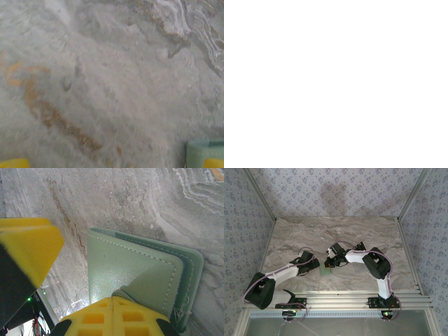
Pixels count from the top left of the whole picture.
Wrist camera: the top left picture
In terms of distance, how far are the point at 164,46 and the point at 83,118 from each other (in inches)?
2.50

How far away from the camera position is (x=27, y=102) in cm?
9.8

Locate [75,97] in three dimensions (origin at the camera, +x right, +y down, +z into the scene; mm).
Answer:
(-19, 7, 104)

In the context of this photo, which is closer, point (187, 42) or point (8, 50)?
point (8, 50)

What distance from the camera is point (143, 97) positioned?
11.5cm

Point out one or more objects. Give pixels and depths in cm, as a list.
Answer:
- marble table (100,50): 10.8 cm

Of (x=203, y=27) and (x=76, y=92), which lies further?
(x=203, y=27)

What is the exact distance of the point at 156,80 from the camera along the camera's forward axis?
4.61 inches

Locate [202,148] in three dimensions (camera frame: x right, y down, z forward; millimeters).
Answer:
(53, 37, 112)

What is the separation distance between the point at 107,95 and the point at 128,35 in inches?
1.44

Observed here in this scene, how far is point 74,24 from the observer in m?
0.104

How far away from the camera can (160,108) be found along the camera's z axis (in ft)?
0.386

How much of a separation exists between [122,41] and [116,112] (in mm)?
40

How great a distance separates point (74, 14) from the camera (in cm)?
10.5

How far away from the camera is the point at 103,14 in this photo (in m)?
0.109

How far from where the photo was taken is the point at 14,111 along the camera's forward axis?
96 millimetres

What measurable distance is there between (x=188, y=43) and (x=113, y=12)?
1.99 inches

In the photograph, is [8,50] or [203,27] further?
[203,27]
